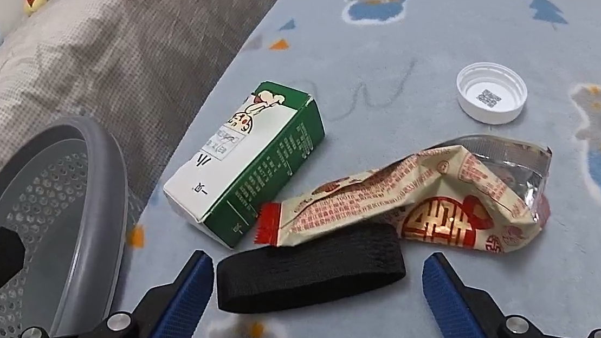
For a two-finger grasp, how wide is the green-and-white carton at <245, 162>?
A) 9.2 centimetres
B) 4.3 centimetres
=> B
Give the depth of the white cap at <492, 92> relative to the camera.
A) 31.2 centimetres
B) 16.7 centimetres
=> B
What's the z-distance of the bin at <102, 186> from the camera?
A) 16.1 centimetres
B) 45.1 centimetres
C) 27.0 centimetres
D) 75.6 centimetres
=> A
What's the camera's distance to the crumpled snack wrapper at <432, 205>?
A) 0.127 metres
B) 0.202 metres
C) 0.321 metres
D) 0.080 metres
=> A
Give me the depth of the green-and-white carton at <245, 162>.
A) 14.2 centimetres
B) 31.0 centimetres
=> A
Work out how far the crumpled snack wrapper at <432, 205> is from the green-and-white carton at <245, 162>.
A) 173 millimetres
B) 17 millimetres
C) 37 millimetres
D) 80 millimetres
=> D
